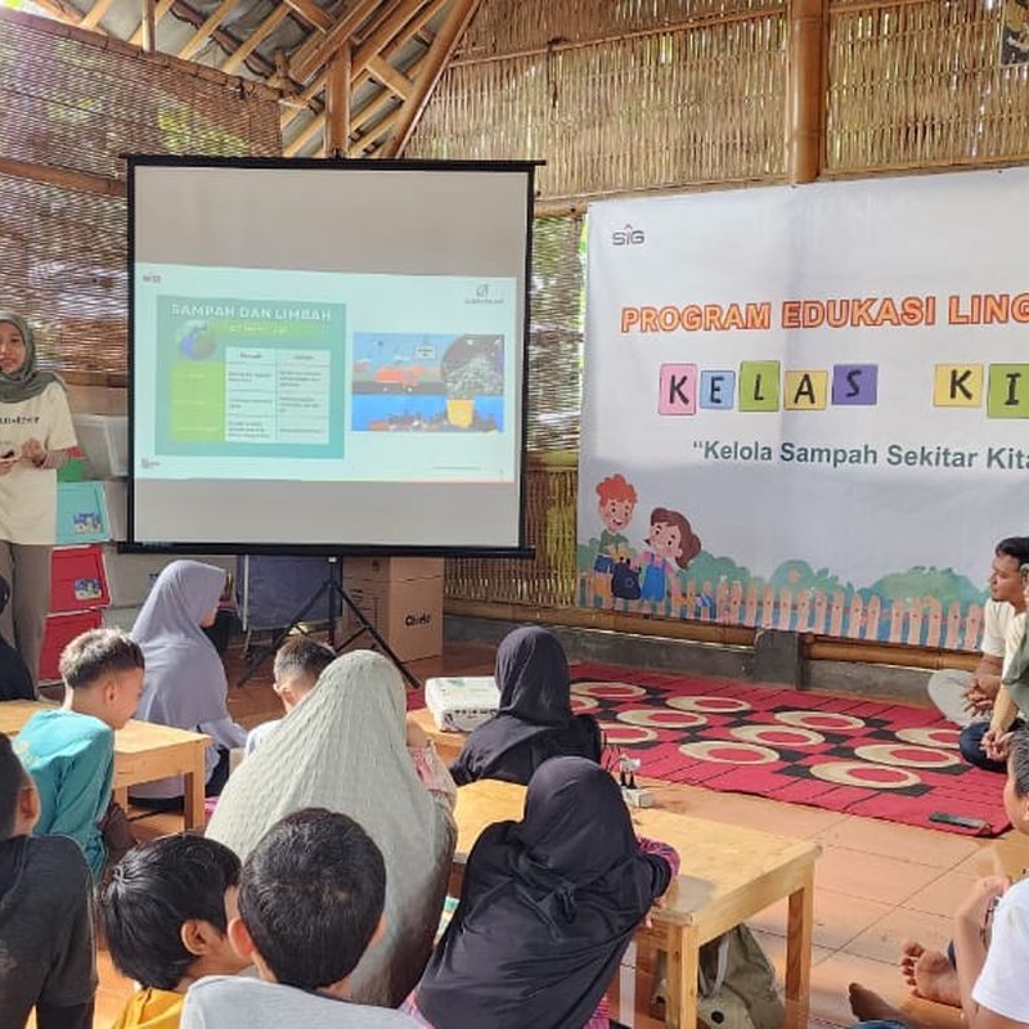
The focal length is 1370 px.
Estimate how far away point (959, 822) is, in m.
4.148
